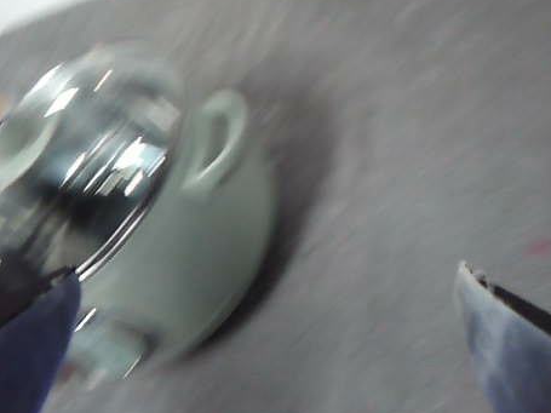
**Question:** To hold on to the pot located at x=42, y=213 with a single half-width crop, which side should I cut away, left or right?
**Answer:** Right

**Question:** To bring the lid and the gripper together by moving only the lid, which way should it go in the camera view: right or left?
**Answer:** Right

**Question:** Would you agree or disagree that, from the camera's view, the lid is not on the gripper's left?
**Answer:** Disagree

